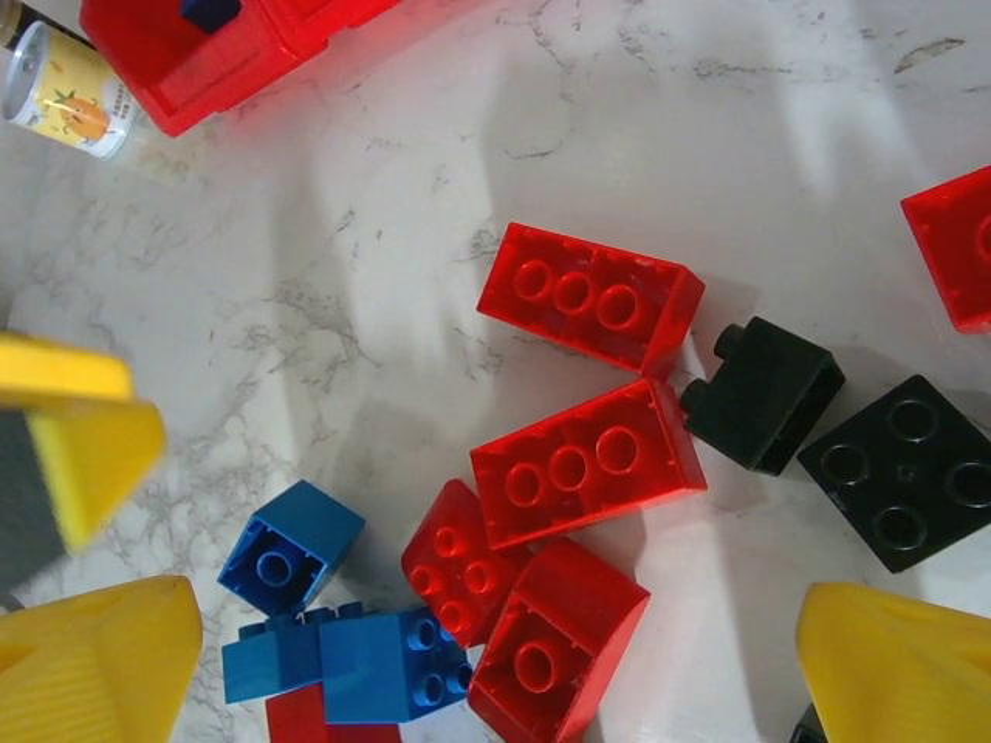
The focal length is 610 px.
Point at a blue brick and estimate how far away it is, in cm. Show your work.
Position in the image: (298, 537)
Opposite edges: (248, 522), (330, 577)
Apparent span = sqrt((330 - 248)^2 + (577 - 522)^2) = 99 px
True span ≈ 3.5 cm
Distance = focal length * true span / apparent span = 610 * 3.5 / 99 = 21.6 cm
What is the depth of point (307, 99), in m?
0.325
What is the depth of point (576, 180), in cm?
21.5
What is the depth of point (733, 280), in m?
0.177
